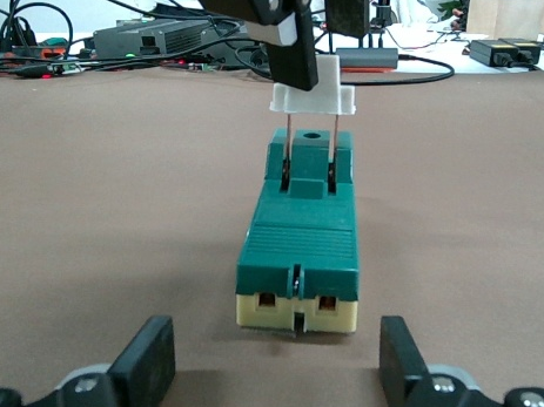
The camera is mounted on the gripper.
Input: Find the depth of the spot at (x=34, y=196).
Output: 29.5 cm
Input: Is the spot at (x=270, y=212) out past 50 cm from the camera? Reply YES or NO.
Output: NO
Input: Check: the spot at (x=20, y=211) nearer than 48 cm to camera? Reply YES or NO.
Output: YES
